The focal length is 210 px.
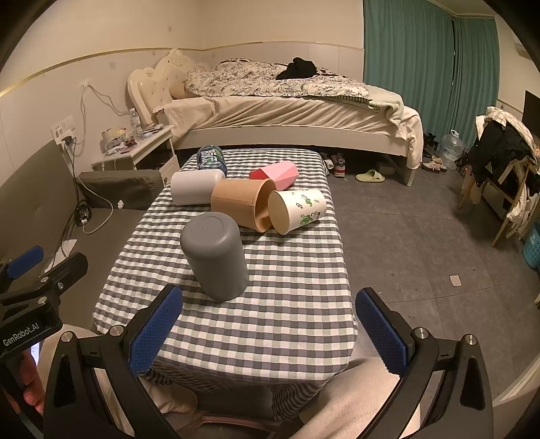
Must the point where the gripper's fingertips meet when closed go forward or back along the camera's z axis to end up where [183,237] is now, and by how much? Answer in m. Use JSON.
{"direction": "forward", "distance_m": 0.084}

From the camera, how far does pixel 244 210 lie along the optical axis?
0.307 meters

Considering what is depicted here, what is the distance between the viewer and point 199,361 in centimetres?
19.8

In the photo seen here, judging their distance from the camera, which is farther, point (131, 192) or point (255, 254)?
point (131, 192)

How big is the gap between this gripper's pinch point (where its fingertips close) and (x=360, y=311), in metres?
0.058

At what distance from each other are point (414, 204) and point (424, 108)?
2.192 m

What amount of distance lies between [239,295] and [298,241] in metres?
0.131

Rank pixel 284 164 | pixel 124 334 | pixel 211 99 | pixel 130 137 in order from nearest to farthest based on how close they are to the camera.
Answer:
pixel 124 334 < pixel 284 164 < pixel 130 137 < pixel 211 99

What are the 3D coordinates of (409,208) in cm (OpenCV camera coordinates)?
(95.0, -12.2, 118.0)

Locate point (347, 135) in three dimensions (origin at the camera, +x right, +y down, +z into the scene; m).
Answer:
(0.513, -0.597, 1.214)

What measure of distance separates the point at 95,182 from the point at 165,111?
2.593 feet

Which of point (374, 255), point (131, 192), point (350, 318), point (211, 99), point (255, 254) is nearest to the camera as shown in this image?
point (350, 318)

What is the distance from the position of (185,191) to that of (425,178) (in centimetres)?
198.7

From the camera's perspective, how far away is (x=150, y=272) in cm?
29.1

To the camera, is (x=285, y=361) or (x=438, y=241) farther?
(x=438, y=241)

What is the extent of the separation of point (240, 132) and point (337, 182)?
757 millimetres

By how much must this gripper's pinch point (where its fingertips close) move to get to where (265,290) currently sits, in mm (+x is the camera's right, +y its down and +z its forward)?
(-7, 50, 143)

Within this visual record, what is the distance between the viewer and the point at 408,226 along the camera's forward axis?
1054mm

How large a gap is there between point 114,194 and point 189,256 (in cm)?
85.4

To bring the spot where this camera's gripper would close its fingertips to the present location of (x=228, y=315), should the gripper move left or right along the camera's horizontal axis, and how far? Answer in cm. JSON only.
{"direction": "left", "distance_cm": 5.3}

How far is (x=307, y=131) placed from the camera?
1.238 metres

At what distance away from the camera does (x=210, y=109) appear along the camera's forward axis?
121.2cm

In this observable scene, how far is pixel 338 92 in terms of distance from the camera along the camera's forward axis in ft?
3.432

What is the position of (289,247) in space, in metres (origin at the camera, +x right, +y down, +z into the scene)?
(0.032, 0.033, 0.327)

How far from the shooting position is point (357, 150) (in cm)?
156.3

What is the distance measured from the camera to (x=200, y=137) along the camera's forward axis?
4.317ft

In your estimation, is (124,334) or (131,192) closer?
(124,334)
